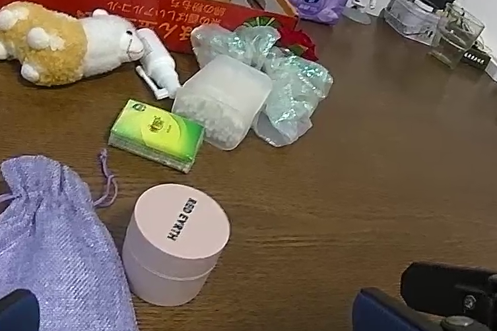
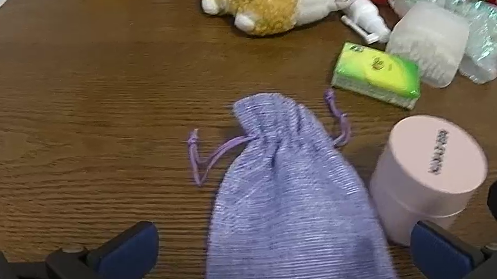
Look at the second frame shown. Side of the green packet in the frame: right.
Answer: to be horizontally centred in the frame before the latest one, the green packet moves right.
